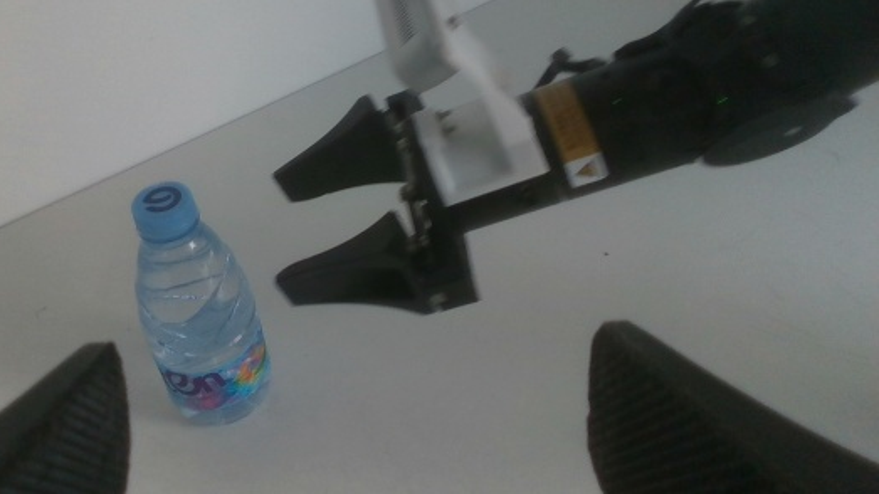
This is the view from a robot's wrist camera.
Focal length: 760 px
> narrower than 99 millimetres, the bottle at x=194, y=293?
yep
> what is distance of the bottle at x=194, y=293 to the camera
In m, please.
About 0.422 metres.
